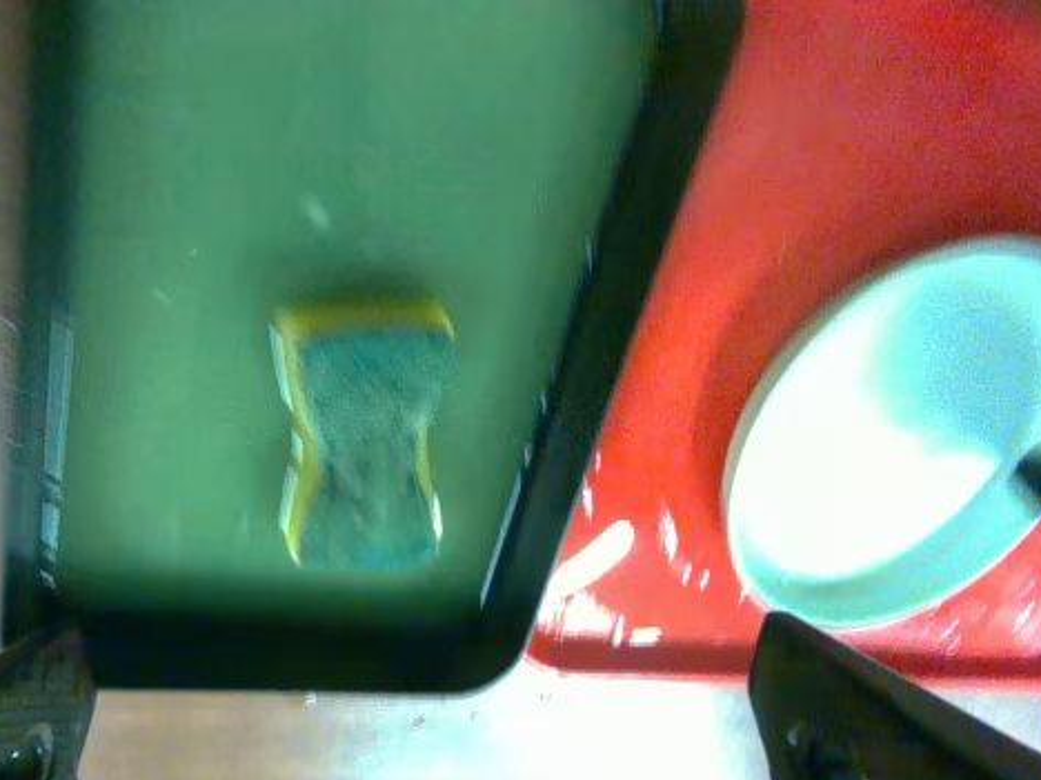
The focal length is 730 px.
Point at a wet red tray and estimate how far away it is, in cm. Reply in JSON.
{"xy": [926, 118], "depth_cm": 27.6}
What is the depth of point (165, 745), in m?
0.315
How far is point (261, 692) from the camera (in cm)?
26.5
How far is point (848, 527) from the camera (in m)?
0.347
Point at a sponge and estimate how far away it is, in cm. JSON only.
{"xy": [363, 354], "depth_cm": 23.1}
